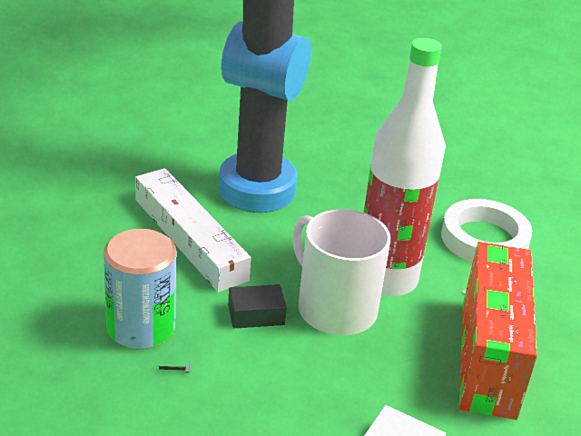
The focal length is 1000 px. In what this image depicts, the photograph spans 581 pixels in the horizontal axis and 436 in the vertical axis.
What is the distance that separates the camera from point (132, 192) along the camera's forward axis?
128.7 cm

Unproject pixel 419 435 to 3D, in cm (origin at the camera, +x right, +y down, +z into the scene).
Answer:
(12.3, 20.6, 95.4)

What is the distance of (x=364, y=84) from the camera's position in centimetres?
156.9

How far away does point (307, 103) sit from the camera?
1.509 m

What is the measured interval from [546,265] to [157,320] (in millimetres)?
492

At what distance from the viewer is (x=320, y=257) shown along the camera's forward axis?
41.38 inches

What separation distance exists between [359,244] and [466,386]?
0.695 ft

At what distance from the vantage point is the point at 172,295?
1.038 m

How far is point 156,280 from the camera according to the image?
100.3 cm

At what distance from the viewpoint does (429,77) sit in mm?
1021

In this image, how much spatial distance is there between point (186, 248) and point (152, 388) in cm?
21.7

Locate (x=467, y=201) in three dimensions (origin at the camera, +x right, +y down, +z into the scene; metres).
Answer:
(0.226, -0.021, 1.287)

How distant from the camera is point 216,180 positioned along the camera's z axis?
1324 mm

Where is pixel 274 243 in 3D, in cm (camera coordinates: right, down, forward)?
(-1.9, 3.2, 122.3)

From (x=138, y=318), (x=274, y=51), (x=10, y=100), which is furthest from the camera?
(x=10, y=100)

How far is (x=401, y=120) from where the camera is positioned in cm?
104.7

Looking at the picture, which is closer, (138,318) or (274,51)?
(138,318)

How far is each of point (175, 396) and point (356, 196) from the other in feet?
1.397

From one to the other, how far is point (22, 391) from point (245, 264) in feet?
0.946

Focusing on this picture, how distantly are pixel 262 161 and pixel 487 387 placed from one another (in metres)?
0.414

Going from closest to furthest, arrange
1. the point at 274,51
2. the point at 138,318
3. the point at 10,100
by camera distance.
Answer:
1. the point at 138,318
2. the point at 274,51
3. the point at 10,100

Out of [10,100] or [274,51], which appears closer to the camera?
[274,51]
